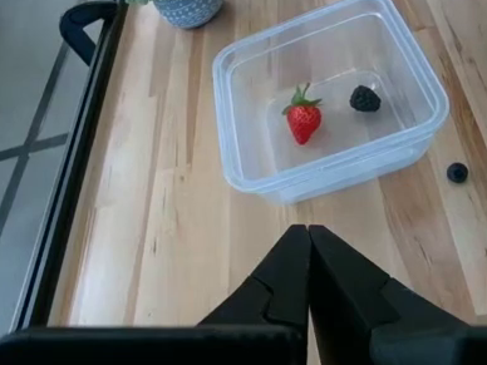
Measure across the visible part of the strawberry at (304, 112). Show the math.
Real span ≈ 2.9 cm
Edges: (287, 121), (317, 107)
Apparent span = √((317 - 287)² + (121 - 107)²) = 33 px
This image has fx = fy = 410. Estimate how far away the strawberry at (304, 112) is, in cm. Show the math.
Distance from the camera = focal length · real span / apparent span = 410 · 2.9 / 33 = 36.0 cm
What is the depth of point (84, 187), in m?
0.44
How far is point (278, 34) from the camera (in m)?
0.37
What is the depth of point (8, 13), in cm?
322.4
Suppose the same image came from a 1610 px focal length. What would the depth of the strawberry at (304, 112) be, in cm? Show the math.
Distance from the camera = focal length · real span / apparent span = 1610 · 2.9 / 33 = 141.5 cm
